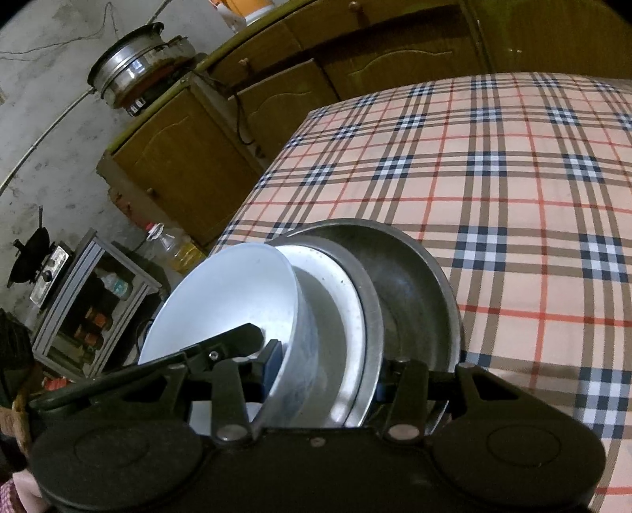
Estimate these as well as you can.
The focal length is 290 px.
Of the small shelf at pixel (91,312) and the steel pot at pixel (138,75), the one sitting further away is the small shelf.
In the depth comparison of the point at (91,323) and the point at (167,163), the closer one is the point at (167,163).
The estimated depth of the point at (320,88) from the camera is 64.7 cm.
